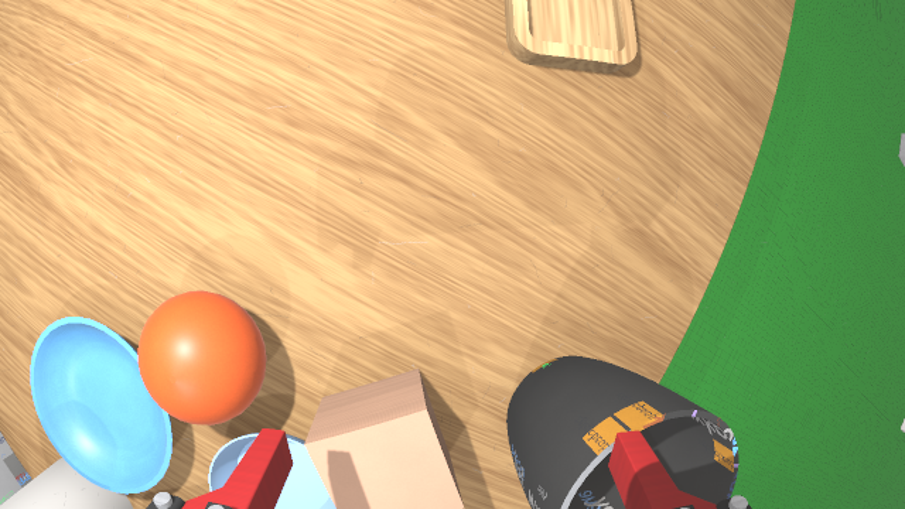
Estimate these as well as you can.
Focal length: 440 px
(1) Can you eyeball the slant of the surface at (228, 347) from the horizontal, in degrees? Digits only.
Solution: 53
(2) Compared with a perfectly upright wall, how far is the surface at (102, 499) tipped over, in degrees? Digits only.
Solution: 0
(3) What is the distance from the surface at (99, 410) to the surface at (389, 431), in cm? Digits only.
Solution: 17
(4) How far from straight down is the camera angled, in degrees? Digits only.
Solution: 8
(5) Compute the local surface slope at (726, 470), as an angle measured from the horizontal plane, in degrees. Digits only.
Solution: 88
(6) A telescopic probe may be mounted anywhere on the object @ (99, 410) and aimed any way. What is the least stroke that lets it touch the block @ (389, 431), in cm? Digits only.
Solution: 7
